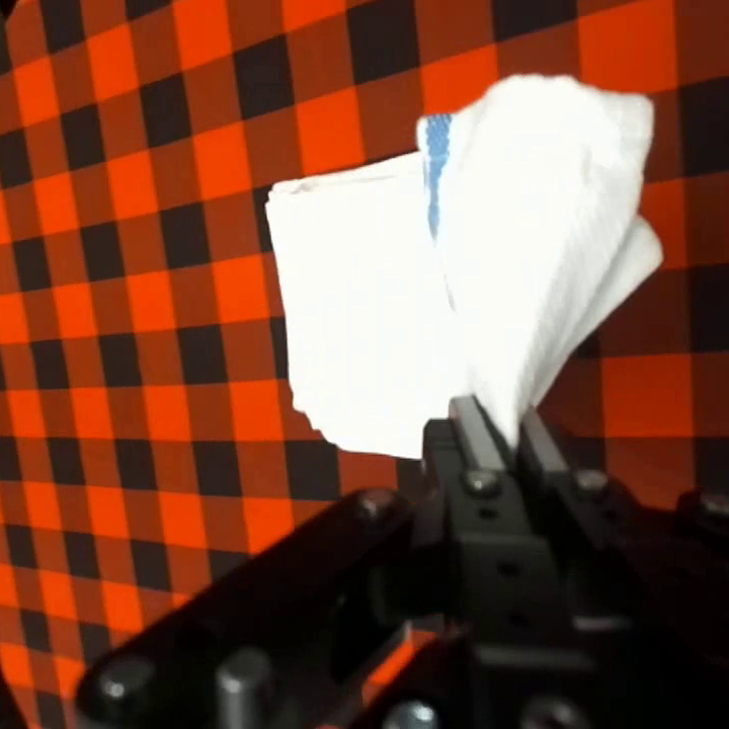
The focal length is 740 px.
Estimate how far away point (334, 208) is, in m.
0.425
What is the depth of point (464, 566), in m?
0.101
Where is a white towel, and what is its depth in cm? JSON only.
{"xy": [466, 249], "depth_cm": 16.8}
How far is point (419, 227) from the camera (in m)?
0.400
